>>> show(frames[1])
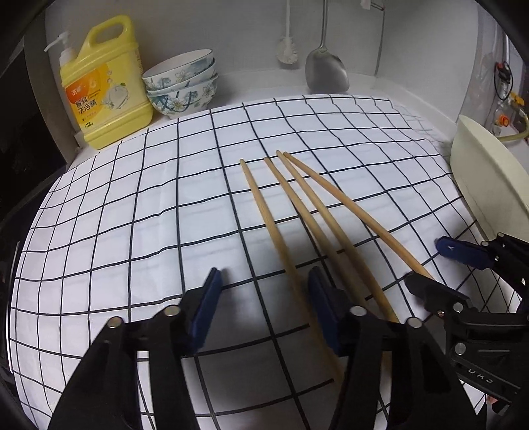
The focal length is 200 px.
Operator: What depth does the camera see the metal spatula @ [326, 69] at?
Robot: Roughly 0.274 metres
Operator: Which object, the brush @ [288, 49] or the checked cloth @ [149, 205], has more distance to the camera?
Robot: The brush
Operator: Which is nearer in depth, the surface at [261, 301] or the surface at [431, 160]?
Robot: The surface at [261, 301]
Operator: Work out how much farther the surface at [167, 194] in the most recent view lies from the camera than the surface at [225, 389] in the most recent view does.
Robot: Roughly 0.089 metres
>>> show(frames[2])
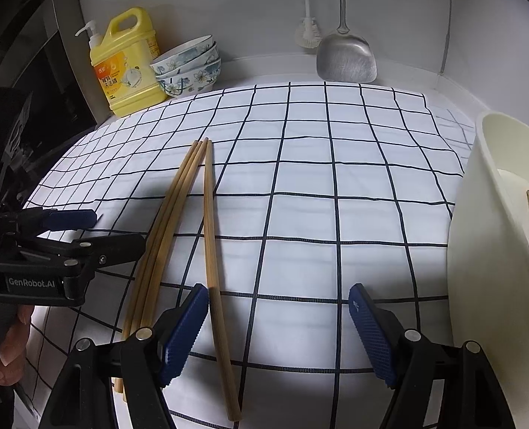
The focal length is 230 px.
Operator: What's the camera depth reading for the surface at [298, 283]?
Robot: Roughly 0.123 metres
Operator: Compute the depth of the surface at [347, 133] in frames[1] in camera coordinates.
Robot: Roughly 0.230 metres
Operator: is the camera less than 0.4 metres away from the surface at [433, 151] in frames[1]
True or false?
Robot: True
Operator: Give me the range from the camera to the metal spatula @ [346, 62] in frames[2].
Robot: Roughly 0.267 metres
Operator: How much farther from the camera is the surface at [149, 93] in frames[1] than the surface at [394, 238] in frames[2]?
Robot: 0.090 metres
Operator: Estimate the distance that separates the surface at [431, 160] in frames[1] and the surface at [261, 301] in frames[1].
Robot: Roughly 0.290 metres
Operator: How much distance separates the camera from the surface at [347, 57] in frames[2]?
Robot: Roughly 0.262 metres
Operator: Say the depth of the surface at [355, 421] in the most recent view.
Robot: Roughly 0.068 metres
